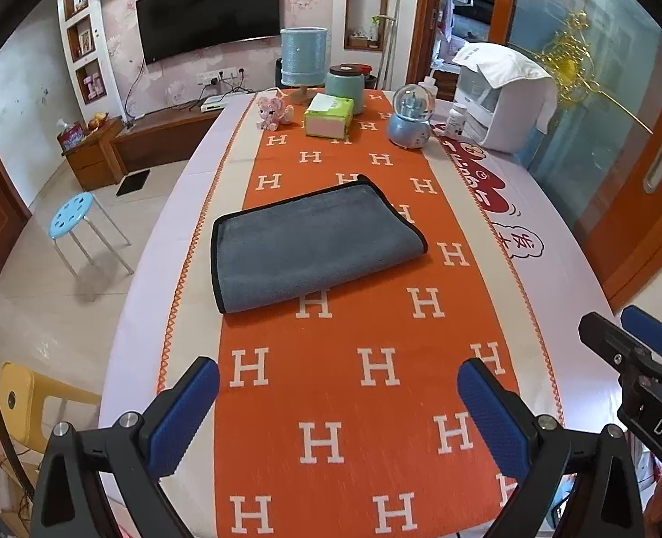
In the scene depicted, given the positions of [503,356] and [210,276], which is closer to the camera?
[503,356]

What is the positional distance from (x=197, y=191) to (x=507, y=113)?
2.479 ft

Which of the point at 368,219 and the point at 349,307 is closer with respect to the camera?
the point at 349,307

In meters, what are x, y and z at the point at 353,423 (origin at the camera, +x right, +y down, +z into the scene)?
(0.023, 0.165, 0.273)

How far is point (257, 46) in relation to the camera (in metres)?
1.590

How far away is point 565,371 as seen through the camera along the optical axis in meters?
0.295

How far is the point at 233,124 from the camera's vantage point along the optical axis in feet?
2.278

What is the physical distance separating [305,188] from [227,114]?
489 millimetres

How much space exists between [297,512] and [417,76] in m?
1.912

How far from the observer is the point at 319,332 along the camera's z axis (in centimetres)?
33.8

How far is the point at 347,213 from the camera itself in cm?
45.0

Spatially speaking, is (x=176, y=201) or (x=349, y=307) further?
(x=176, y=201)

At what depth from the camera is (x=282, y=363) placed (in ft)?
1.028

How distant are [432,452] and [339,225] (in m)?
0.336

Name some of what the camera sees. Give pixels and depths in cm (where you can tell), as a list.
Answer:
- pink toy [272, 112]: 62.4 cm
- blue stool [72, 210]
- teal jar [347, 85]: 63.4 cm
- green tissue box [329, 115]: 58.2 cm
- white appliance [508, 100]: 51.4 cm
- grey towel [314, 248]: 40.1 cm

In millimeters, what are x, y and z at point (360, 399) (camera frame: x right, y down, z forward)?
(32, 143, 290)

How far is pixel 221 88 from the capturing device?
1.829 metres

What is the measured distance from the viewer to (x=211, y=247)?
0.397m
